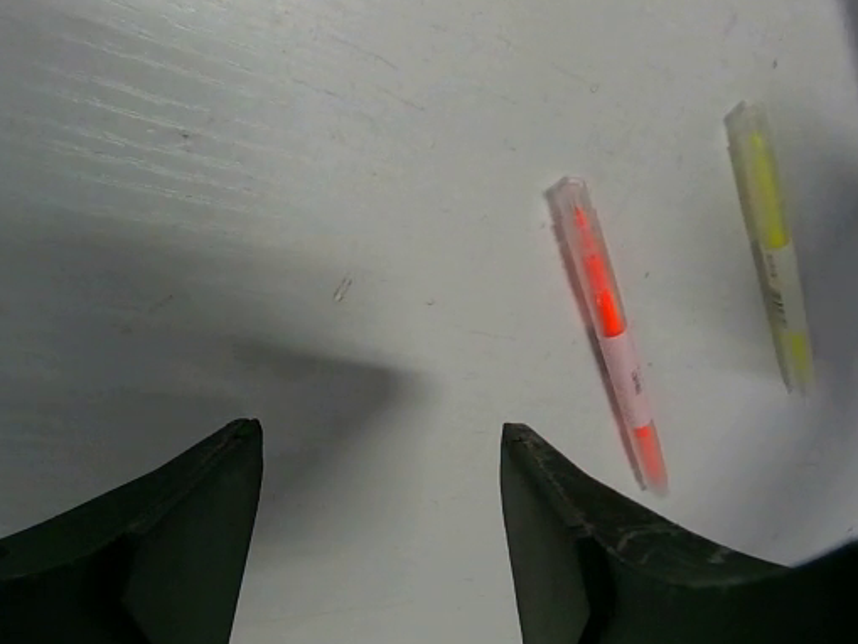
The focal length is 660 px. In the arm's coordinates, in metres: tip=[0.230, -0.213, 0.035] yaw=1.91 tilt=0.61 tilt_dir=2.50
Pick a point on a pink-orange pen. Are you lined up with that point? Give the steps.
Pink-orange pen: at (611, 331)
Going straight down, the gripper lands at: (335, 386)
Error right in the image ~ 0.092 m
Error up in the image ~ -0.008 m (measured in the arm's xy plane; from this camera angle, the point appears above the landing spot)
Image right, in the arm's axes = (cos(yaw), sin(yaw)) = (cos(1.91), sin(1.91)) = (-0.333, 0.943)
Image up, in the arm's axes = (-sin(yaw), cos(yaw)) = (-0.943, -0.333)
Move = error right * image right + error up * image up = 0.092 * (-0.333, 0.943) + (-0.008) * (-0.943, -0.333) = (-0.023, 0.089) m
Goal = tip + move = (0.230, -0.213) + (-0.023, 0.089) = (0.207, -0.124) m
Distance to move = sqrt((-0.023)**2 + 0.089**2) = 0.092 m
Lined up (within 0.02 m)? 0.092 >= 0.02, so no
